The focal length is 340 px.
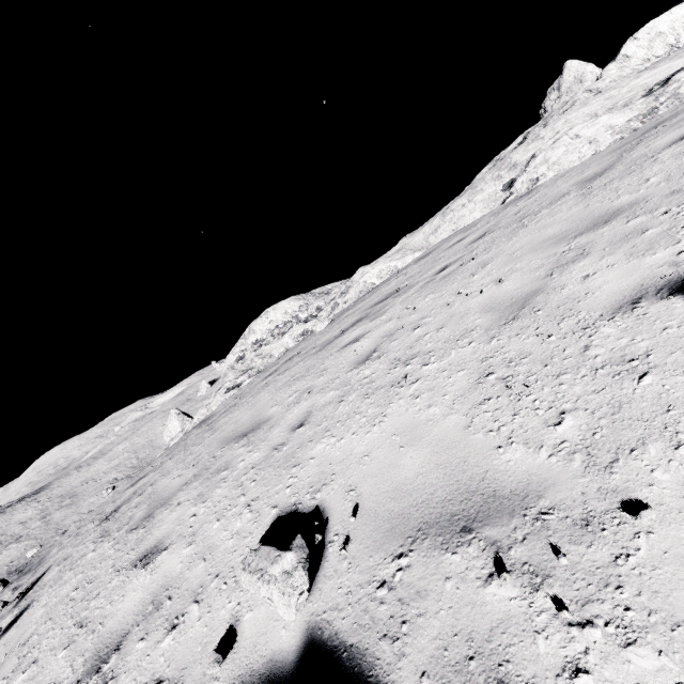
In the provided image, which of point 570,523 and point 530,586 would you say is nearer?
point 530,586

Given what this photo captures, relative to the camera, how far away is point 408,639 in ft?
5.95

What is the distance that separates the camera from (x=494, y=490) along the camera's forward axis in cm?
223

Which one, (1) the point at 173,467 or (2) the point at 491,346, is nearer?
(2) the point at 491,346

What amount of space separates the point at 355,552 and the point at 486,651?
3.41 ft

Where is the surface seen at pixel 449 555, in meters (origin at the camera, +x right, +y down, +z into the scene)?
(0.64, 1.27, 2.04)

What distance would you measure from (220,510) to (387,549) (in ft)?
8.20

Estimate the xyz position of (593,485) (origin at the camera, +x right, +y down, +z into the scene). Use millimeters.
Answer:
(1399, 799, 1901)

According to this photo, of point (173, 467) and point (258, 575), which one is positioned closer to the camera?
point (258, 575)

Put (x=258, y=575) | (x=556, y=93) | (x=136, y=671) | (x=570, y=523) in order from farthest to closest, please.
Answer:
(x=556, y=93) > (x=136, y=671) > (x=258, y=575) > (x=570, y=523)

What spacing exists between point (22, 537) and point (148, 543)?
6459 cm

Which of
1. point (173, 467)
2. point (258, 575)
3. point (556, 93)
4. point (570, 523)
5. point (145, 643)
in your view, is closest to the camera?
point (570, 523)

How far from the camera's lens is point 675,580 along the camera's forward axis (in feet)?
4.66

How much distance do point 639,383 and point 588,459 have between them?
67 cm

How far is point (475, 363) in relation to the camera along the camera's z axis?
3463 millimetres

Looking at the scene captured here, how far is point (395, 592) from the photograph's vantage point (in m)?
2.05

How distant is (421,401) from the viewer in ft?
11.4

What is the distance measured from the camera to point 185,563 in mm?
3543

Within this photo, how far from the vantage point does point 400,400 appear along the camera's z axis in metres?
3.73

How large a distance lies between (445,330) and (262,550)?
3170mm

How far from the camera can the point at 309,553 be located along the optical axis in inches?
106

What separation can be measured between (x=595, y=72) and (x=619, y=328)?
2227 cm

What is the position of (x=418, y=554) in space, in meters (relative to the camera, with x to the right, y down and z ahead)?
(0.48, 1.34, 2.16)
